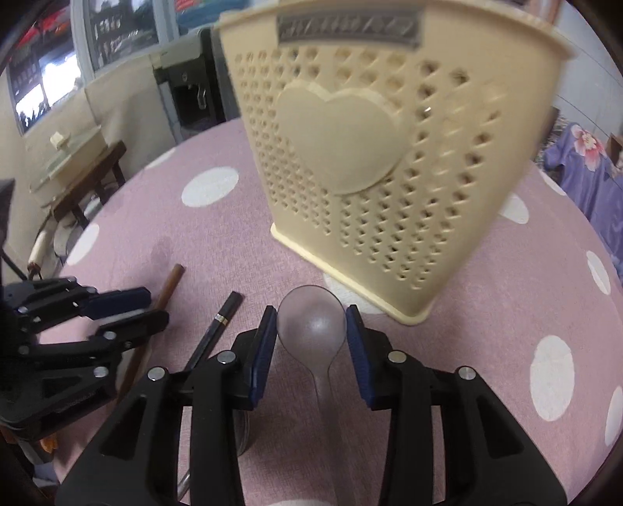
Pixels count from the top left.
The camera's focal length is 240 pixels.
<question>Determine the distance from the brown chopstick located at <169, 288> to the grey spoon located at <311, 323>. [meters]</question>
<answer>Roughly 0.115 m</answer>
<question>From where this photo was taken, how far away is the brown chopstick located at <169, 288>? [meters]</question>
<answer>Roughly 0.159 m</answer>
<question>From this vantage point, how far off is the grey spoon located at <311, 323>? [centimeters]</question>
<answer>Roughly 12.5 cm</answer>
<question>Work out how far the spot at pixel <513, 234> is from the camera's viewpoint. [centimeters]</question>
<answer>Roughly 17.4 cm</answer>
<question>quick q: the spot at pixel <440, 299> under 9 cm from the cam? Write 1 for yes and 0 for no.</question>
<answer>0</answer>
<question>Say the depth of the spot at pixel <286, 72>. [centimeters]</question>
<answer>Roughly 7.3 cm</answer>
